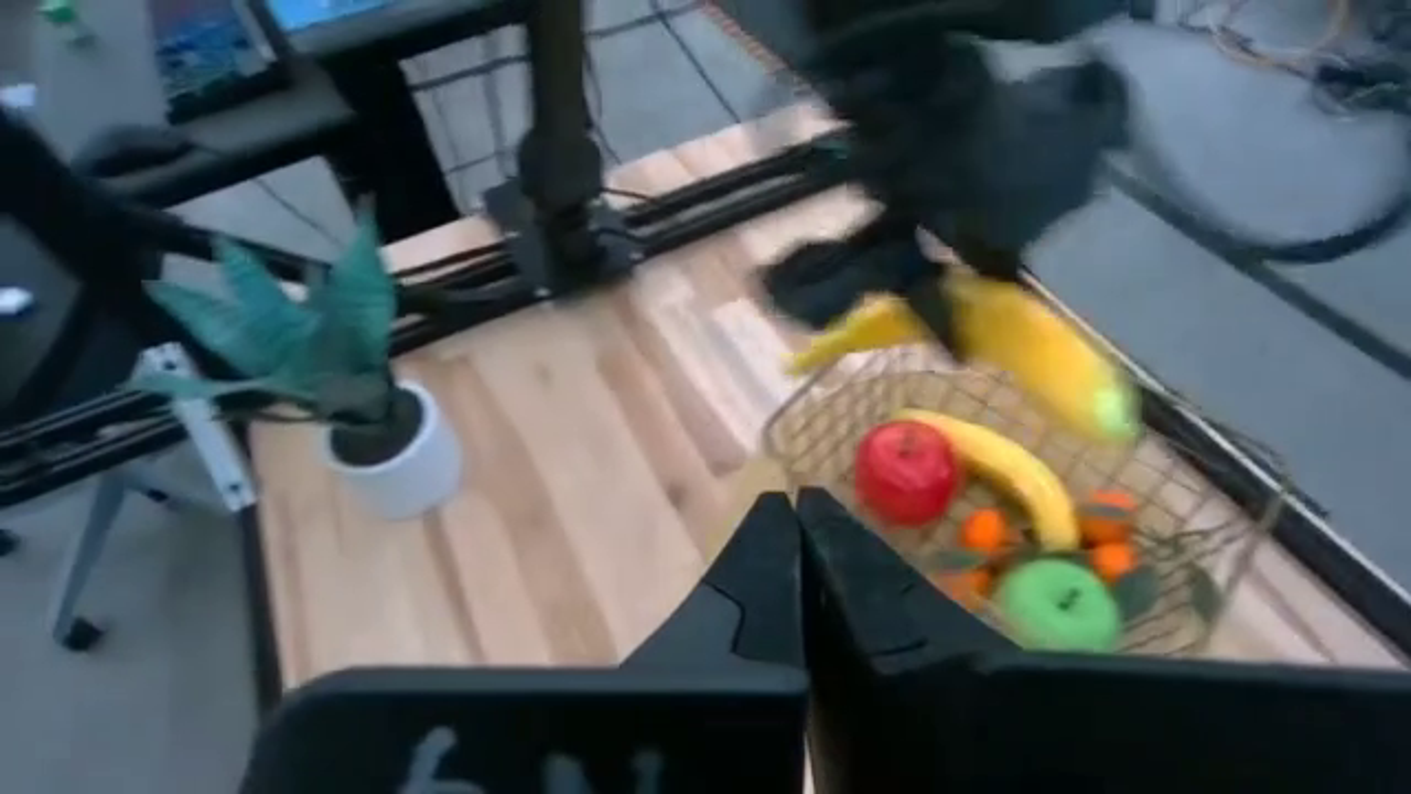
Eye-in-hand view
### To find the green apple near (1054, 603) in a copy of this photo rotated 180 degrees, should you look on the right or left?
left

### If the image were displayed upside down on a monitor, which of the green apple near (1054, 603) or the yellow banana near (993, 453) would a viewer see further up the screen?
the green apple

